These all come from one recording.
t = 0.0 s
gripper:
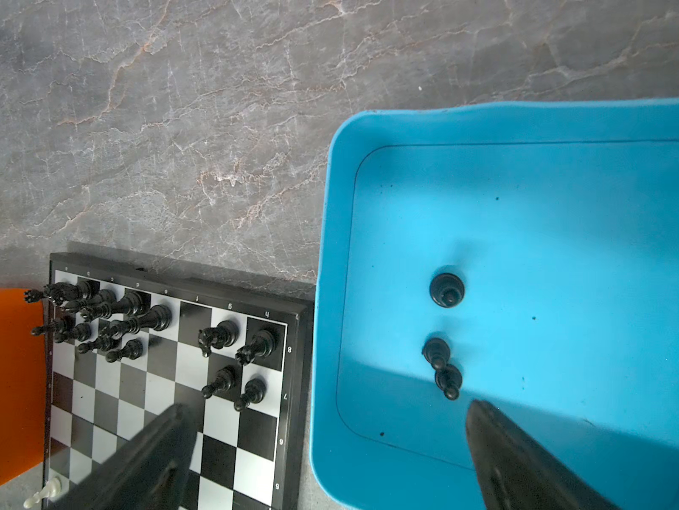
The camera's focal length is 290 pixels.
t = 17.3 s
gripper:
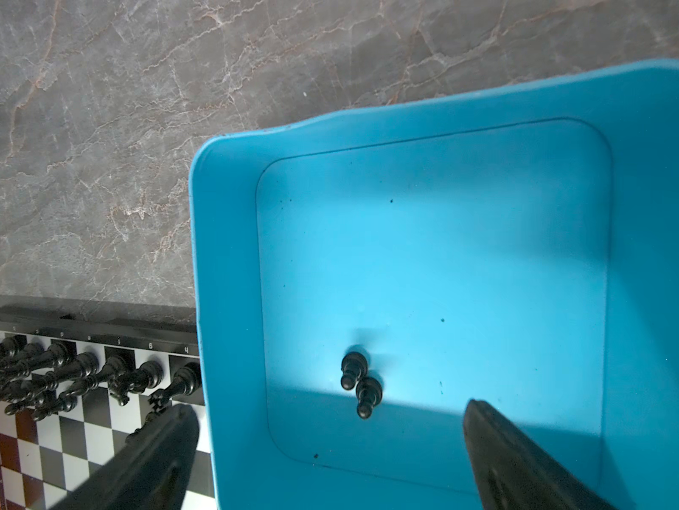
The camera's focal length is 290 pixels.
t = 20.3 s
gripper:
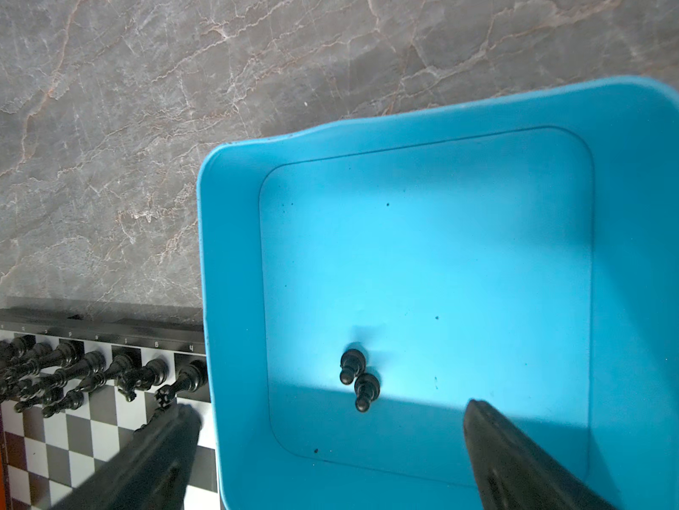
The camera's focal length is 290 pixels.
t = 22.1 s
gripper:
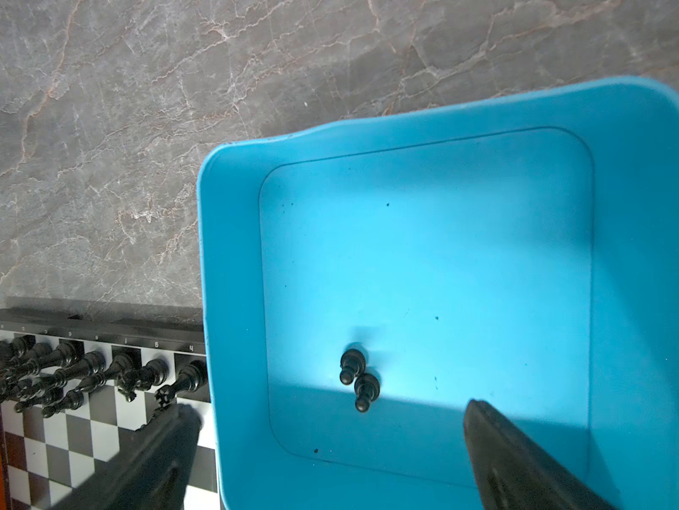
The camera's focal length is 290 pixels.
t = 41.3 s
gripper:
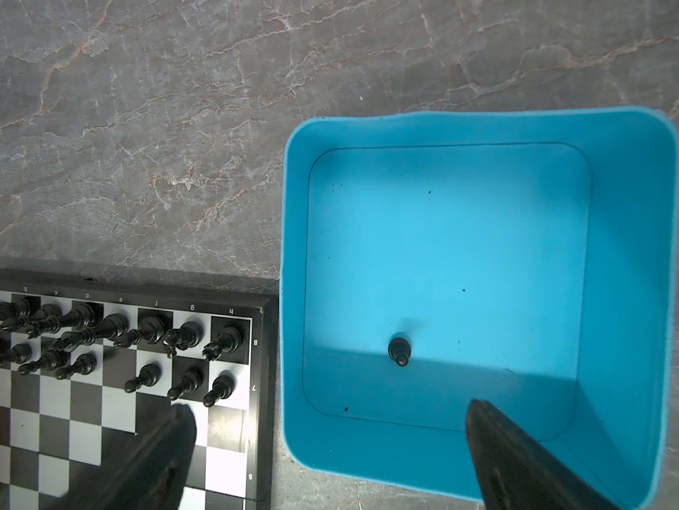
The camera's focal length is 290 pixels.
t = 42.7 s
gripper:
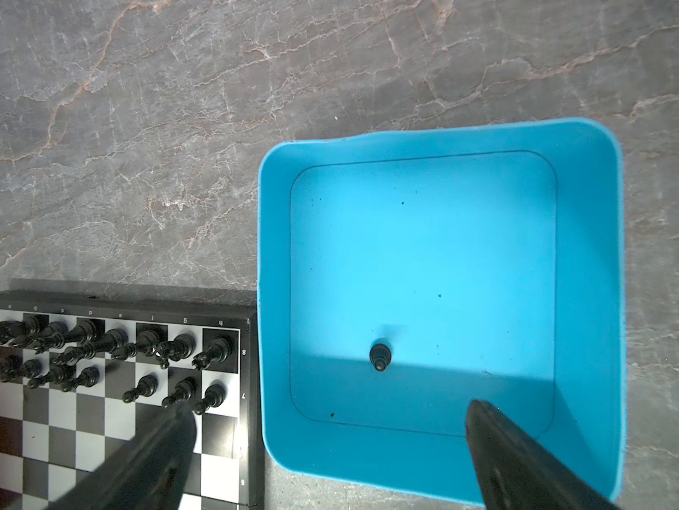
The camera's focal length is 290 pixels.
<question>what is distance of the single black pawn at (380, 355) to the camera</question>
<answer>I'd estimate 20.0 cm.</answer>
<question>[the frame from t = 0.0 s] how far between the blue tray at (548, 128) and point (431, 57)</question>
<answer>I get 8.3 cm.</answer>
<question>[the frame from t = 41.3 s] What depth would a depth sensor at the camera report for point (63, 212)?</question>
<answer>I'd estimate 24.5 cm.</answer>
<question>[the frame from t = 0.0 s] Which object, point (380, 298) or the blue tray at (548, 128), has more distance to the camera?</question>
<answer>Probably point (380, 298).</answer>
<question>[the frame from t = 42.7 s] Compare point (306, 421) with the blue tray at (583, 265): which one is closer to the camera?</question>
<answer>It looks like the blue tray at (583, 265) is nearer.</answer>
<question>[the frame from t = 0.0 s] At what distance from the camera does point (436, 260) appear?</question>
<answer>Maybe 18.0 cm.</answer>
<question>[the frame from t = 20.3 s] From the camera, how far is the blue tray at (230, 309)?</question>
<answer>Looks like 15.8 cm.</answer>
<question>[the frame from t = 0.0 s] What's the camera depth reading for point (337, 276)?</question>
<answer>About 17.3 cm from the camera.</answer>
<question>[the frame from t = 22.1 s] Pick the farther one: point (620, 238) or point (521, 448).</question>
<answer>Point (620, 238) is further.</answer>
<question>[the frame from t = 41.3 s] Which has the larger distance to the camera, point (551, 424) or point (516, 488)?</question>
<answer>Looks like point (551, 424).</answer>
